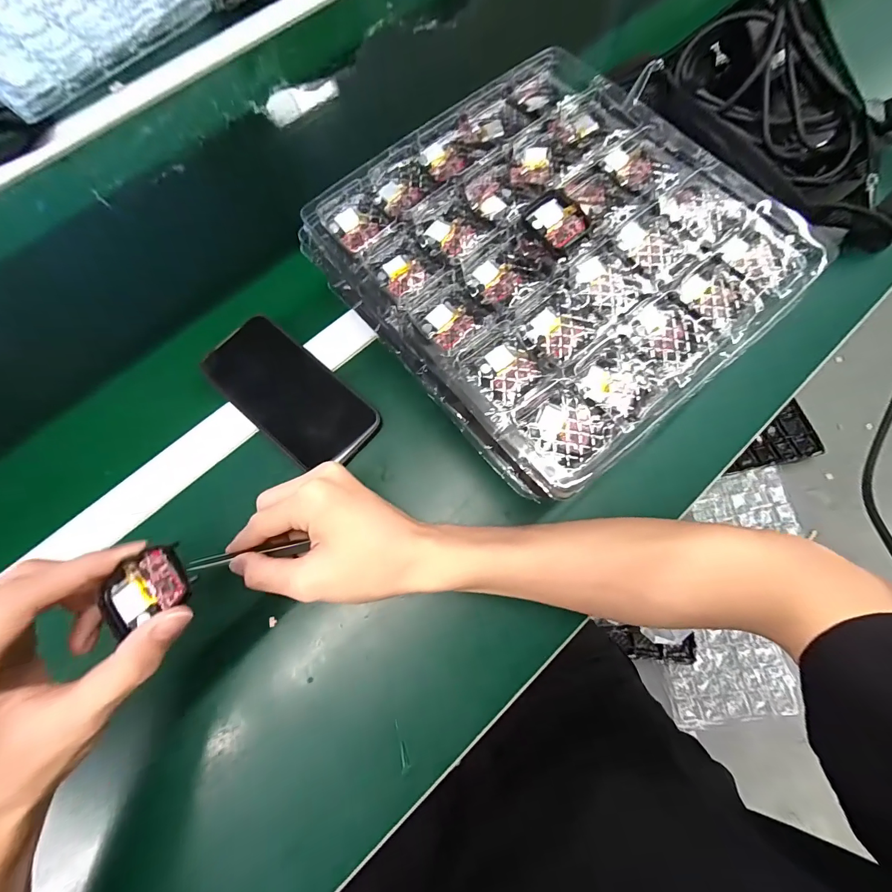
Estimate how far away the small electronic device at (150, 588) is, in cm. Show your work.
Edges: (101, 614), (183, 565)
Physical span across the view ~ 5.0 cm
Span in pixels = sqrt((183 - 101)**2 + (614 - 565)**2) = 96 px
Focal length ~ 390 px
Distance = focal length * physical span / span in pixels = 390 * 5.0 / 96 = 20.3 cm
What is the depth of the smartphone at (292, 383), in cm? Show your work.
Edges: (226, 338), (356, 454)
Physical span across the view ~ 15.3 cm
Span in pixels = sqrt((356 - 226)**2 + (454 - 338)**2) = 174 px
Distance = focal length * physical span / span in pixels = 390 * 15.3 / 174 = 34.3 cm
